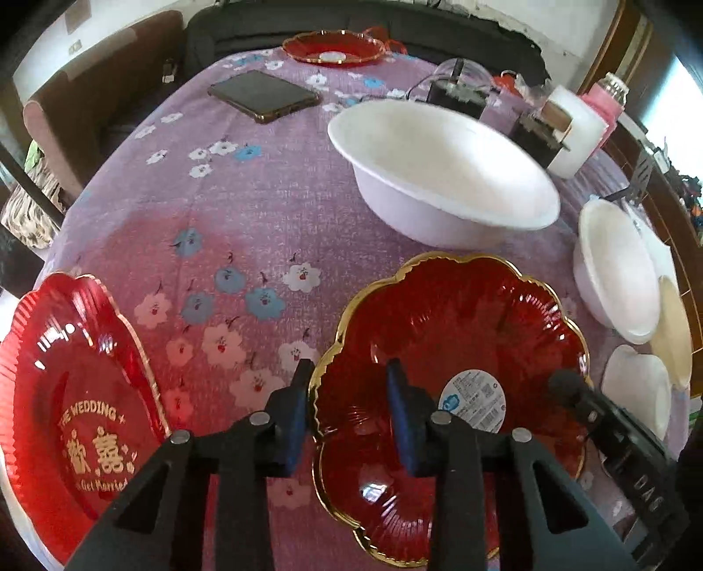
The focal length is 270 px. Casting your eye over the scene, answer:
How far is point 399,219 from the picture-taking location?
14.4 cm

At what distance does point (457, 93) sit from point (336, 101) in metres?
0.130

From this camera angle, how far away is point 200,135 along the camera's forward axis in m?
0.198

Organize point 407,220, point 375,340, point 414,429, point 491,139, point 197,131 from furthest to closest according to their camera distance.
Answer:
point 197,131, point 491,139, point 407,220, point 375,340, point 414,429

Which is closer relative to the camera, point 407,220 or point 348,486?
point 348,486

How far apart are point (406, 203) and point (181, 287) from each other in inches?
5.37

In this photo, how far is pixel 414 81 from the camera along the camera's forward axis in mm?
281

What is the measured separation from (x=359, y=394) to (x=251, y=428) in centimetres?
4.9

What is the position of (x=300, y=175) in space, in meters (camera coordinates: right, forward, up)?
(-0.037, 0.185, 0.089)

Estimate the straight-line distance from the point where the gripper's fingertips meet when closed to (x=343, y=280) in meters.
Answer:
0.049

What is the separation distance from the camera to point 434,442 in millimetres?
69

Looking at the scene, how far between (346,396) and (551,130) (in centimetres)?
31.5

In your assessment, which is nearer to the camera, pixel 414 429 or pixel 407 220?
pixel 414 429

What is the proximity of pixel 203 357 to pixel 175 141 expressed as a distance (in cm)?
21.6

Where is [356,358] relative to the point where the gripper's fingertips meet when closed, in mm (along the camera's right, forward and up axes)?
(3, -21, 9)

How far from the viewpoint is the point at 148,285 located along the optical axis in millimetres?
136

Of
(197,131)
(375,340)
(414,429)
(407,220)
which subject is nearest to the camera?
(414,429)

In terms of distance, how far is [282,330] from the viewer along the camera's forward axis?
139 mm

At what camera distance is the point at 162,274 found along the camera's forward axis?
141 mm

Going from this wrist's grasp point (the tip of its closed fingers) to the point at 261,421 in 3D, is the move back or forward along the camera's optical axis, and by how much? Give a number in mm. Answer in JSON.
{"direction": "back", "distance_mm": 58}

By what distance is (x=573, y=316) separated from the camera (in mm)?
164

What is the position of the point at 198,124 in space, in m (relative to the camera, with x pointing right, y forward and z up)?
(-0.159, 0.206, 0.179)

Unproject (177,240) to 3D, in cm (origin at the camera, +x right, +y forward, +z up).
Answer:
(-11.6, 15.1, 3.7)

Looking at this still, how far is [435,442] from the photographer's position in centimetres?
6.8

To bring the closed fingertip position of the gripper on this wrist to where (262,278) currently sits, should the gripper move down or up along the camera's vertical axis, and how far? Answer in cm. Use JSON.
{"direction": "up", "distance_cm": 4.5}

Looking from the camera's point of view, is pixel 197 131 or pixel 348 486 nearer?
pixel 348 486
